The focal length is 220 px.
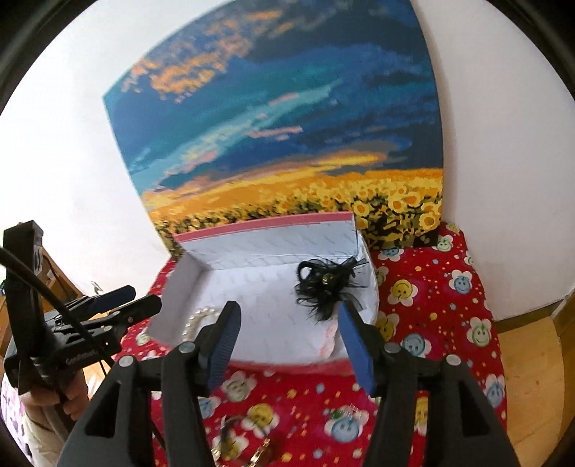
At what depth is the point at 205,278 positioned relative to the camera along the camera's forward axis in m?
0.363

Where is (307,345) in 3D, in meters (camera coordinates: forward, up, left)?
(0.227, -0.106, -0.020)

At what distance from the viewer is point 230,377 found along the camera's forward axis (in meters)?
0.220

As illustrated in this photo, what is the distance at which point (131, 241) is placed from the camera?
0.528 metres

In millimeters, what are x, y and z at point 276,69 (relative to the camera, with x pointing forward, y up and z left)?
(185, 201, 14)

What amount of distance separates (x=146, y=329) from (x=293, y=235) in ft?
0.799

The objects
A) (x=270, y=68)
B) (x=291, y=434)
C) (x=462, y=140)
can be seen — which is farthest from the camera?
(x=462, y=140)

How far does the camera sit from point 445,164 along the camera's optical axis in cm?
24.1

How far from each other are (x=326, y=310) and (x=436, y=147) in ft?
0.756

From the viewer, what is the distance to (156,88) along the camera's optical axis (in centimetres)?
21.2

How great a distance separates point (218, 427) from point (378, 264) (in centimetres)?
28.7

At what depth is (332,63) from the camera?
17.0cm

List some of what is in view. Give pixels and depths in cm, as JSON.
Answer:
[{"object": "cloth", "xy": [431, 305], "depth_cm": 21.2}, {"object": "pearls", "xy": [196, 322], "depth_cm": 29.0}]

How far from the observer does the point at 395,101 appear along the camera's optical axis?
0.180 m

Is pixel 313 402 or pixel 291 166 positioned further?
pixel 291 166

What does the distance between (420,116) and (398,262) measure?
19.0cm

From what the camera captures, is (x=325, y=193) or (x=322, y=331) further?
(x=325, y=193)

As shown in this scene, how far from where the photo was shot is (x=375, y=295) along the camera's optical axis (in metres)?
0.198
